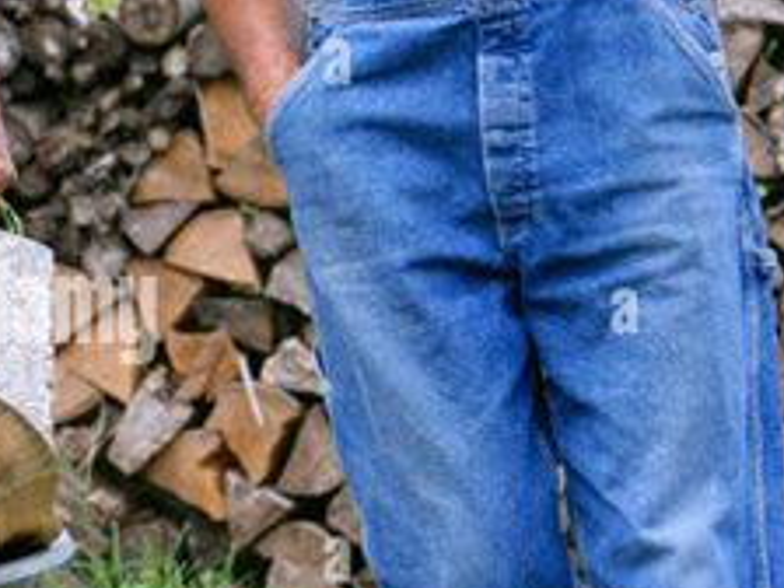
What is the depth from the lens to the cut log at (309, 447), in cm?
624.6
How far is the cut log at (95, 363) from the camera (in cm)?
632.4
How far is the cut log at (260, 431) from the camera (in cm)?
624.6
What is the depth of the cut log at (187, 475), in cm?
629.3
